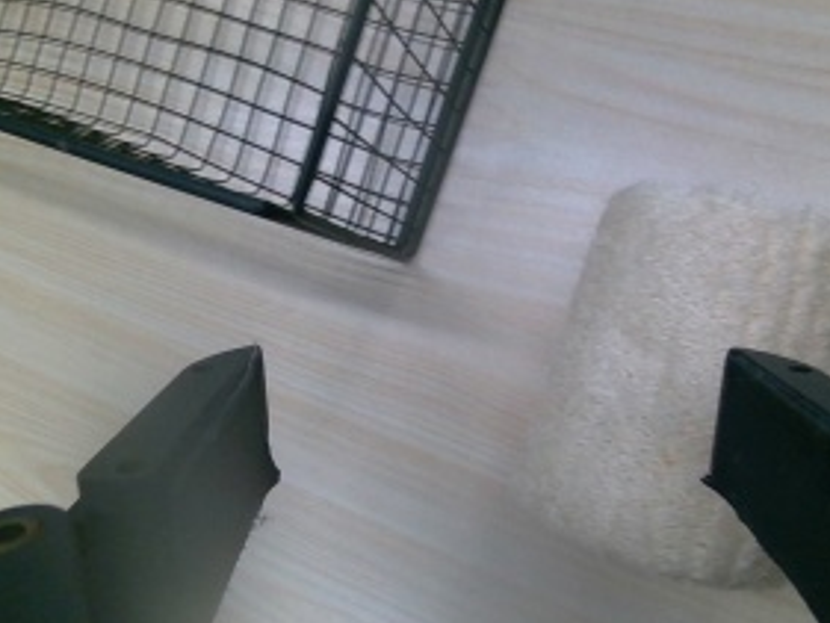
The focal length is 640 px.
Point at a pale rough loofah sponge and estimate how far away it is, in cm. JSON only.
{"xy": [713, 273], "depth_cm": 12.6}
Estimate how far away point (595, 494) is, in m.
0.132
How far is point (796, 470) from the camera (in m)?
0.078
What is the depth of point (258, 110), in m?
0.222
